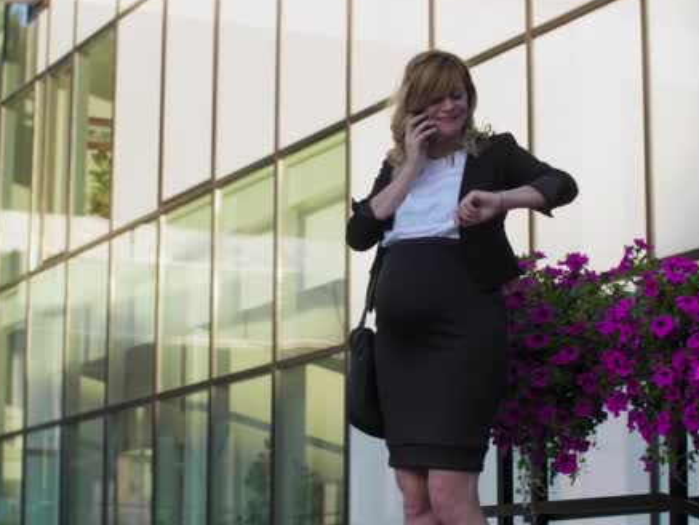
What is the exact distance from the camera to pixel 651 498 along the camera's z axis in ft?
16.8

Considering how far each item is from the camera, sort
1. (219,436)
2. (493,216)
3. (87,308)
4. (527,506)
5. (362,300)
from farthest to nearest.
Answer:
(87,308) > (219,436) > (362,300) > (527,506) > (493,216)

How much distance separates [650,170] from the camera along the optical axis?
8.93 m

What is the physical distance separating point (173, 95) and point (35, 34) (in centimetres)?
475

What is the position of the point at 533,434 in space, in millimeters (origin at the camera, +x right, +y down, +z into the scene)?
(522, 488, 5175)

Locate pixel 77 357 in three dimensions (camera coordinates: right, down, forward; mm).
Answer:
(-2620, 917, 17499)

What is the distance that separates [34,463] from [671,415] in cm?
1458

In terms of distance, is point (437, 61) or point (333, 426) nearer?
point (437, 61)

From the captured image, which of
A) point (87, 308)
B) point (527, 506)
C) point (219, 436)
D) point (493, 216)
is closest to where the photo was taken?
point (493, 216)

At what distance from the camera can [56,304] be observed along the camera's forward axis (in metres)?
18.4

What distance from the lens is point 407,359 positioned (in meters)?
4.43

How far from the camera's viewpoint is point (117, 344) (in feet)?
54.0

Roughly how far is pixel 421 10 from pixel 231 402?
3.99 meters

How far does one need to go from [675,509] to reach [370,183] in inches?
272

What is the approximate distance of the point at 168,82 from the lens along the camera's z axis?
613 inches

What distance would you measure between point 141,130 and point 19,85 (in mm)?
4530

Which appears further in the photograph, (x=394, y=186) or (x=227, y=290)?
(x=227, y=290)

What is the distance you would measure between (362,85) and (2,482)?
936cm

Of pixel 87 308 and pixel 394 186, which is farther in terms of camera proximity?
pixel 87 308

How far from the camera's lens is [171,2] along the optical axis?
15.7 meters

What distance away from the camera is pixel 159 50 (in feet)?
52.2

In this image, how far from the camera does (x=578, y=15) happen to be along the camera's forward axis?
9682 mm

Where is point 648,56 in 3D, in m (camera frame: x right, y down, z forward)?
(1.48, -1.02, 9.07)
